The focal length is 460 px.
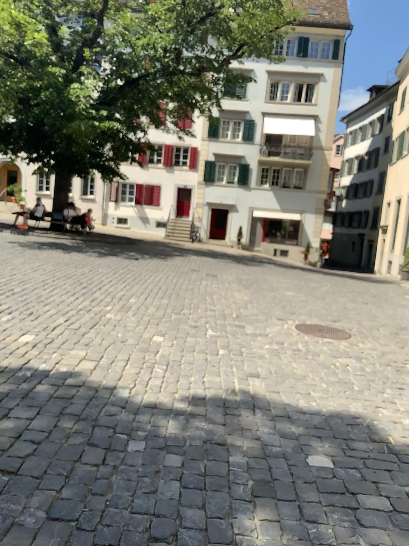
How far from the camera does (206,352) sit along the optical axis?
4898 mm

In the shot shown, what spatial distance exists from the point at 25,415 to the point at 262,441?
162 centimetres

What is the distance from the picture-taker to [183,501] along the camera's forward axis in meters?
2.42

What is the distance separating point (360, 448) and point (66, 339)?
9.88 ft

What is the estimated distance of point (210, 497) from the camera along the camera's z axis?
248 cm

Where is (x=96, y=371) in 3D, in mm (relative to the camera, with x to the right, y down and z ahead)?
(-966, 878, 4055)

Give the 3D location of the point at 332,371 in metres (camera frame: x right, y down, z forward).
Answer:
(1.30, 1.02, 4.70)

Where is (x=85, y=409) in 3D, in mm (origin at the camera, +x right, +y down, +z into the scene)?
(-865, 993, 3311)

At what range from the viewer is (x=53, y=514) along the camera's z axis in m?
2.21

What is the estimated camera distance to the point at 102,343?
479 centimetres

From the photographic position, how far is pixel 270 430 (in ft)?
10.9

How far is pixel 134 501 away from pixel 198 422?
1.01m

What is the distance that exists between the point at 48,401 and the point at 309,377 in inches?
95.1

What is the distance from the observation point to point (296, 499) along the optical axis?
2.56 metres

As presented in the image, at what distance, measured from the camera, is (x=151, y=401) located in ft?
11.8

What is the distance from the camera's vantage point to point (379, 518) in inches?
96.7
